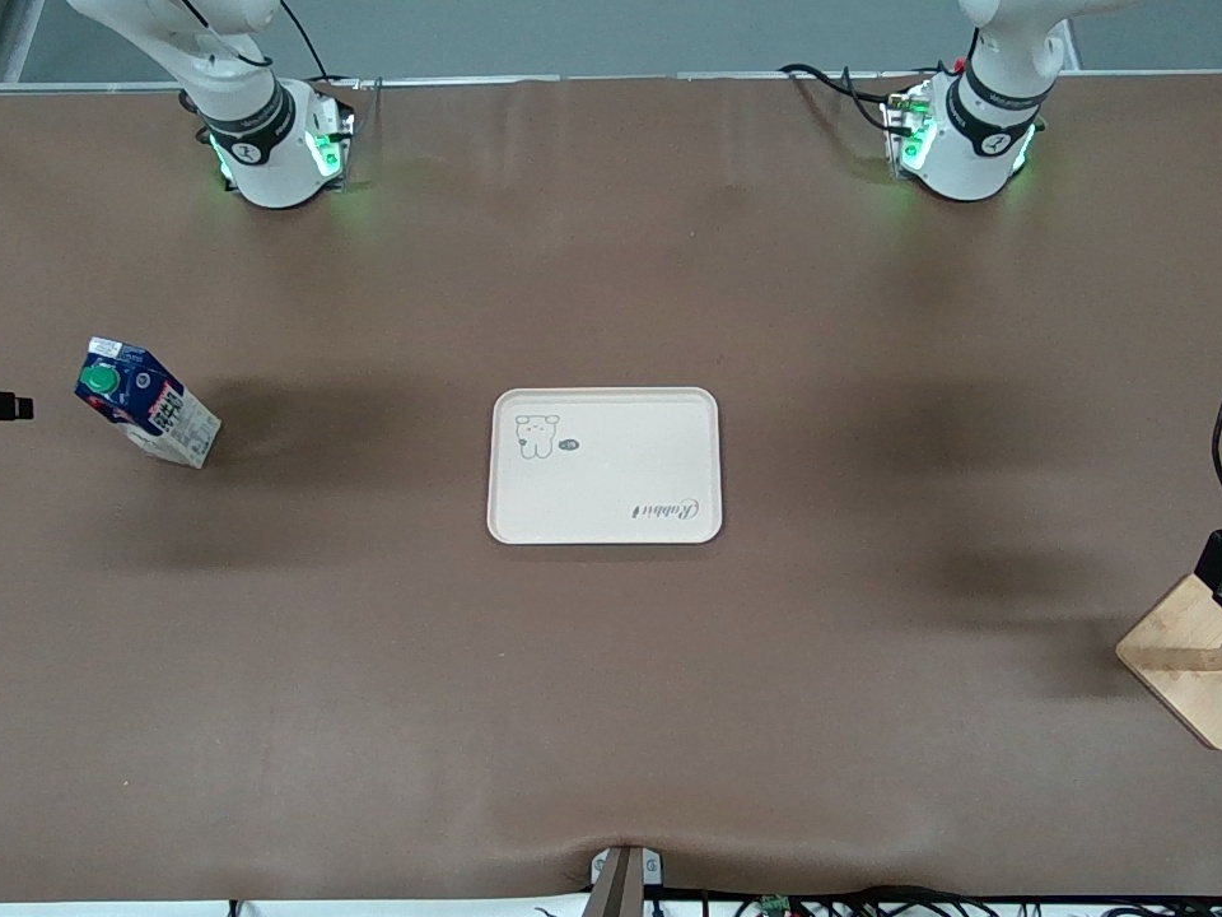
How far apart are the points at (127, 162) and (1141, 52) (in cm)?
259.5
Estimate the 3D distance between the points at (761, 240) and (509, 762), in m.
0.808
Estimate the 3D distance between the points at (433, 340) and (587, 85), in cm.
49.9
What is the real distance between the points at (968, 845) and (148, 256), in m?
1.364
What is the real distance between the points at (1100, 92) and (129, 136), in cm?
155.0
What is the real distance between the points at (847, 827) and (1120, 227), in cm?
95.2
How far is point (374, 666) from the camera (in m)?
1.043
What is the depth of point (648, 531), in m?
1.090
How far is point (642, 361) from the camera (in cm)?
118.4
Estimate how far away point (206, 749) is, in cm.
101.0
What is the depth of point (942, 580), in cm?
106.3
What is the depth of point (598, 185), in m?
1.275
